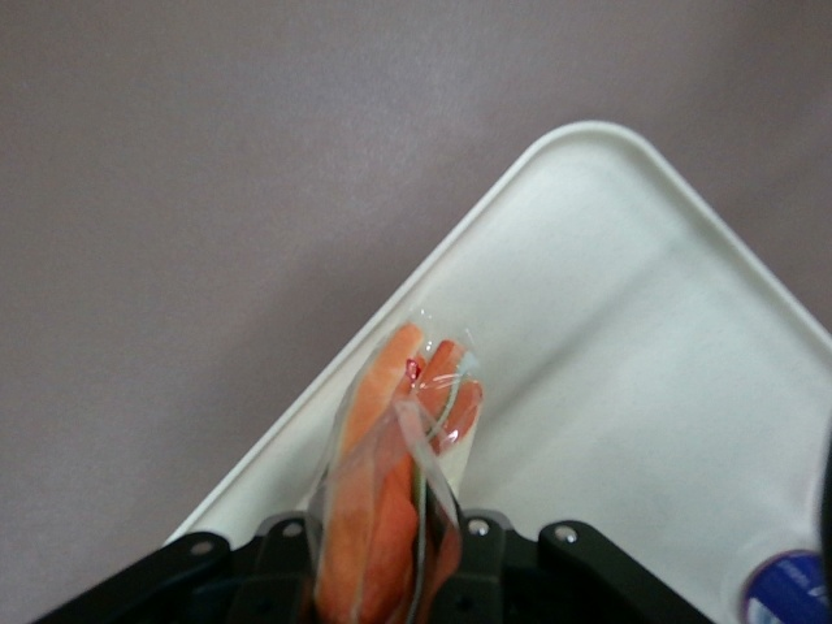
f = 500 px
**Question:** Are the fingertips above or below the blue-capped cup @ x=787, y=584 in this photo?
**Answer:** above

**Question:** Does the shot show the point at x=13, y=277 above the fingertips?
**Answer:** yes

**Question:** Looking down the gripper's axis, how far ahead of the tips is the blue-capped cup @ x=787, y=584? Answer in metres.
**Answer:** 0.052 metres

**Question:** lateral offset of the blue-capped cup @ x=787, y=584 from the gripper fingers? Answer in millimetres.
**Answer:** right by 168 millimetres

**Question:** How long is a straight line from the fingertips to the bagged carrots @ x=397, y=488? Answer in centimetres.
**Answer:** 4.1 centimetres

